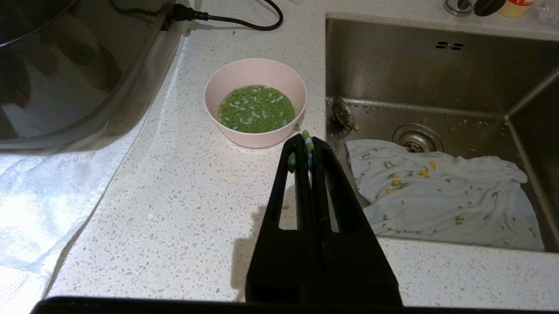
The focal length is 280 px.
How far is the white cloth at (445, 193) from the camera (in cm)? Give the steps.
True size ≈ 35.7 cm
Edge pixels: (356, 185), (529, 202)
Size in pixels = √((529 - 356)² + (202 - 185)²) = 174 px
Distance from the camera = focal length · true size / size in pixels = 280 · 35.7 / 174 = 57.4 cm
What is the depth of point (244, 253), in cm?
28.2
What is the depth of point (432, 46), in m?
0.547
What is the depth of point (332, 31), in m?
0.536
